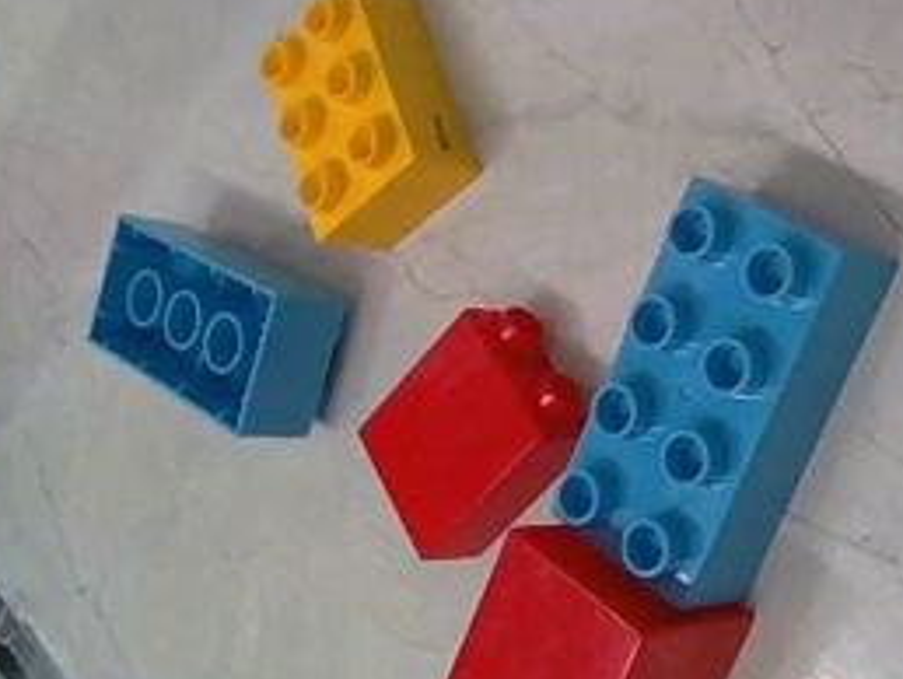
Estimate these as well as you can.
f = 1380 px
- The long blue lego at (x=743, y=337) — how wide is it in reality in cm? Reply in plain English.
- A grasp on the long blue lego at (x=743, y=337) requires a jaw opening of about 3.5 centimeters.
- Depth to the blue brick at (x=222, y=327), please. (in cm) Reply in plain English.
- Looking through the camera, the blue brick at (x=222, y=327) is about 29.7 centimeters away.
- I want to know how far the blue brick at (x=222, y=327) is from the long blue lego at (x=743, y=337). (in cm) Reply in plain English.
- The Euclidean distance from the blue brick at (x=222, y=327) to the long blue lego at (x=743, y=337) measures 13.3 centimeters.
